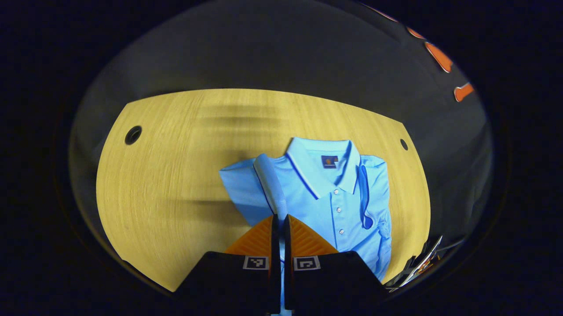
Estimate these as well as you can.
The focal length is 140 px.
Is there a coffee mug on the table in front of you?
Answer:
No, there isn't.
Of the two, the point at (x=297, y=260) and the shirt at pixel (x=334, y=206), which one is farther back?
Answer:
The shirt at pixel (x=334, y=206) is the farther one.
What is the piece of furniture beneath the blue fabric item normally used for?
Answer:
It is normally used as a surface for working or putting things on.
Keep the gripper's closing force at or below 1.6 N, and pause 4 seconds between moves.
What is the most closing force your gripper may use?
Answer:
The gripper may use at most 1.6 N of closing force.
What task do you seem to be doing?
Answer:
Folding a blue shirt.
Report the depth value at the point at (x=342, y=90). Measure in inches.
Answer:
11.7 inches from the camera.
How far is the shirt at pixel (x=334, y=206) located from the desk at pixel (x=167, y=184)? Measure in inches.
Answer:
It's about 11.8 inches.
